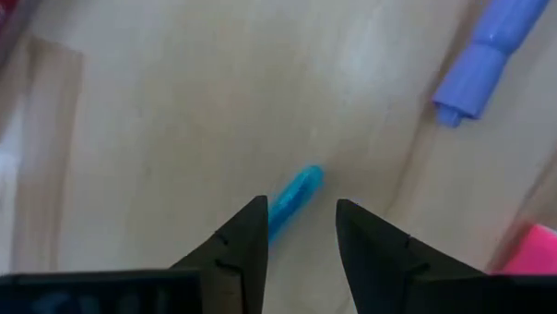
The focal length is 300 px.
From this vantage point, how far off is the blue marker @ (290,201) in centimeters? Answer in a sentence. Answer: The distance between the lens and the blue marker @ (290,201) is 12.5 centimeters.
From this vantage point, how far off is the spot at (414,130) in centimeters? Answer in a sentence. Answer: The distance between the lens and the spot at (414,130) is 12.2 centimeters.
From this vantage point, how far off is the spot at (216,190) in centimeters? Answer in a sentence. Answer: The distance between the lens and the spot at (216,190) is 13.2 centimeters.
From this vantage point, how far off is the spot at (317,56) in centimeters? Answer in a sentence. Answer: The distance between the lens and the spot at (317,56) is 11.7 centimeters.
